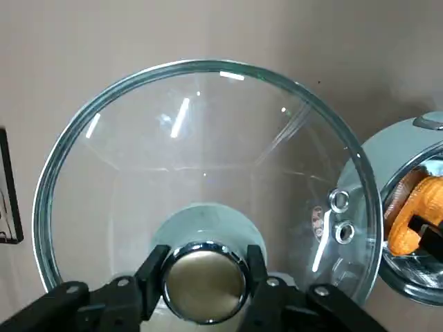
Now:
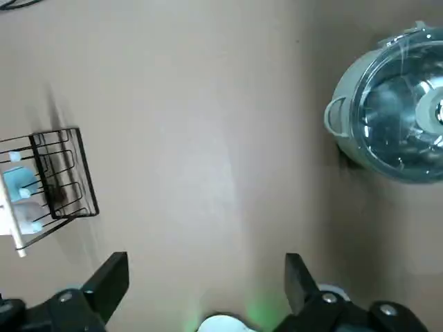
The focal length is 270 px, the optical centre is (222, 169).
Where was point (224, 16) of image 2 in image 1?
[230, 25]
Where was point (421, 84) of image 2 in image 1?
out of view
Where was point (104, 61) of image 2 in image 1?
[51, 46]
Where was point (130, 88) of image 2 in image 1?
[85, 93]
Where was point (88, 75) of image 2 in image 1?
[25, 60]
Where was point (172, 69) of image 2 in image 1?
hidden
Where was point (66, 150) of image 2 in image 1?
out of view
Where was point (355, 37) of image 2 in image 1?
[390, 94]
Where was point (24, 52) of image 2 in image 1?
out of view
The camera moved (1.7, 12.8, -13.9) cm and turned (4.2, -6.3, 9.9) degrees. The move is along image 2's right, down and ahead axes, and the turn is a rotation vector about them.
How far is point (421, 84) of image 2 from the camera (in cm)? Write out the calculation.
In image 1: out of view, so can't triangulate
Estimated depth ≈ 48.4 cm
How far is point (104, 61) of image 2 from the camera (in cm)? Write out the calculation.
In image 1: (51, 46)
Lens distortion: small
Without the rotation = (51, 46) rotated by (-4.2, 6.3, -9.9) degrees = (79, 102)
Disparity in y = 102 − 61 = 41 px
Pixels from centre = 102 − 169 = -67 px
Depth = (focal length × move down − pixels from centre × move ahead) ÷ disparity = (270 × 12.8 − (-67) × (-13.9)) ÷ 41 = (3456 − 931.3) ÷ 41 = 2524.7 ÷ 41 = 61.6 cm
